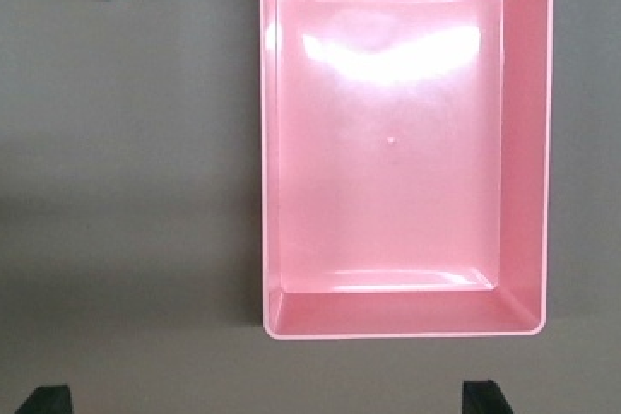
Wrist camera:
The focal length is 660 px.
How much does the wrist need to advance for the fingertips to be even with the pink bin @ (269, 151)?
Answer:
43.1 cm
